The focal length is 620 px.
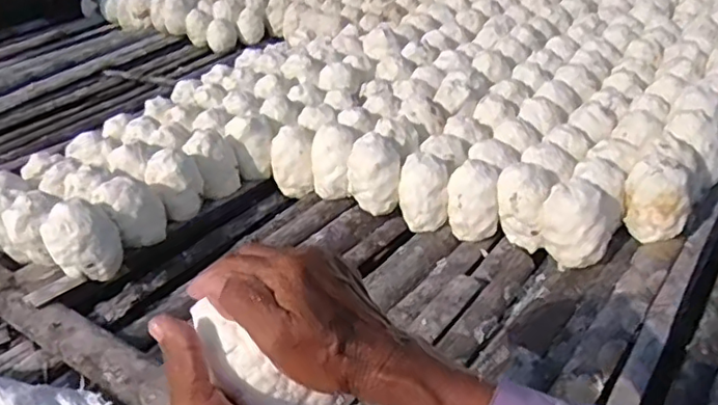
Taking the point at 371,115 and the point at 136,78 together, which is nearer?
the point at 371,115

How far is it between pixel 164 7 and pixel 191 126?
0.659m

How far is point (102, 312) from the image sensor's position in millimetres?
807

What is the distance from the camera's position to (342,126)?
3.176 ft

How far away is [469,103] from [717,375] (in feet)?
1.852

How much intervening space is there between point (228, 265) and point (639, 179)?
61.4 cm

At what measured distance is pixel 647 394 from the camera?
62.0 cm

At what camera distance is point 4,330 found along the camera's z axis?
783 millimetres

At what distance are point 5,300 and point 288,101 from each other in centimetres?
51.9

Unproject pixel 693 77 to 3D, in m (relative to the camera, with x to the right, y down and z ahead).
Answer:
(0.557, -0.208, 1.028)

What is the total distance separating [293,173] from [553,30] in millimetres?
658

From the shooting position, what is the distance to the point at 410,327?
0.739m

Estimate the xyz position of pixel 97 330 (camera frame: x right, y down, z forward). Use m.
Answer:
(-0.311, 0.152, 0.734)

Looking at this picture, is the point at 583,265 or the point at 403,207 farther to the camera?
the point at 403,207

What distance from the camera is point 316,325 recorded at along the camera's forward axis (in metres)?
0.343

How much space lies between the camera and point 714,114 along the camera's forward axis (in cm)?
91.1

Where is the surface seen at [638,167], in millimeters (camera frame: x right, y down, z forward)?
(366, -45, 809)

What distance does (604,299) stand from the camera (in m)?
0.742

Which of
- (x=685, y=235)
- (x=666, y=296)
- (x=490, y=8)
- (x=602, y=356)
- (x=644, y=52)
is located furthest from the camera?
(x=490, y=8)

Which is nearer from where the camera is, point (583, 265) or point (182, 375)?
point (182, 375)

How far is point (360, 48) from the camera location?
4.070 feet

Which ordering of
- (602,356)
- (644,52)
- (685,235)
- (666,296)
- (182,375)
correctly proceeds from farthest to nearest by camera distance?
(644,52) > (685,235) > (666,296) > (602,356) > (182,375)

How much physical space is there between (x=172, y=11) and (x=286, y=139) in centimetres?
76.7
